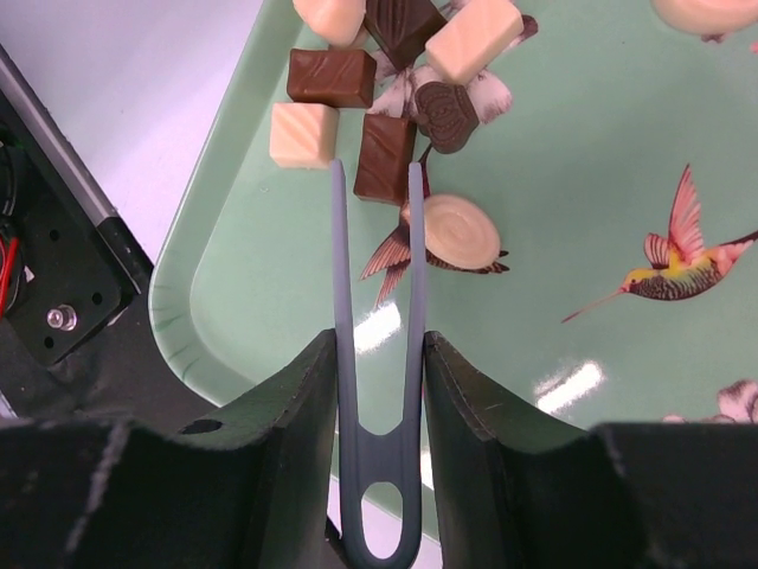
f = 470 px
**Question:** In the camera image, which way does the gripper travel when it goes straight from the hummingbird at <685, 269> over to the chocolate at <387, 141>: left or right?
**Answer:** Left.

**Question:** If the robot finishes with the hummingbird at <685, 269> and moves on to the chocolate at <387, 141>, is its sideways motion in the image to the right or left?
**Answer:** Left.

